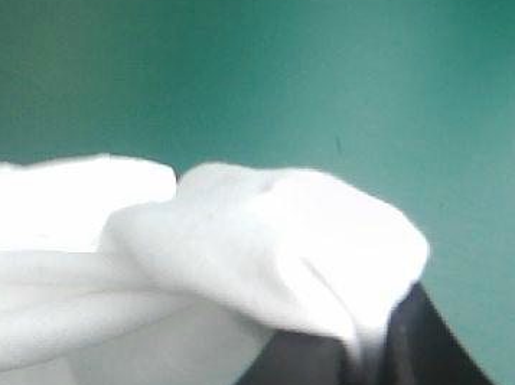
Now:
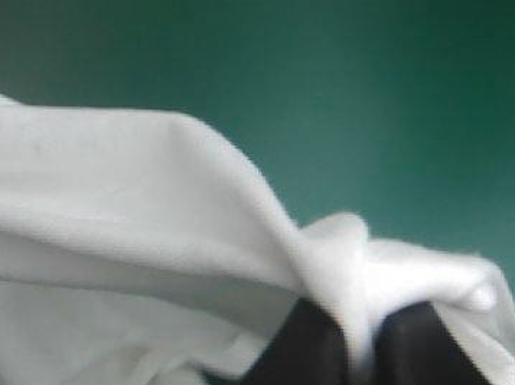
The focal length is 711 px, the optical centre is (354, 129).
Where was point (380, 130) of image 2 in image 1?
out of view
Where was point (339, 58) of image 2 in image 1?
out of view
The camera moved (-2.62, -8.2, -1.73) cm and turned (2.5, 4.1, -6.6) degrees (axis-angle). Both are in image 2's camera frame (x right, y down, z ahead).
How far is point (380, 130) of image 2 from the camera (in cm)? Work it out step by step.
Same point in image 1: out of view, so can't triangulate
Depth by eye: about 54.5 cm
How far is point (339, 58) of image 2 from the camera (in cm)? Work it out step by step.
Same point in image 1: out of view, so can't triangulate
Depth by eye: about 56.8 cm
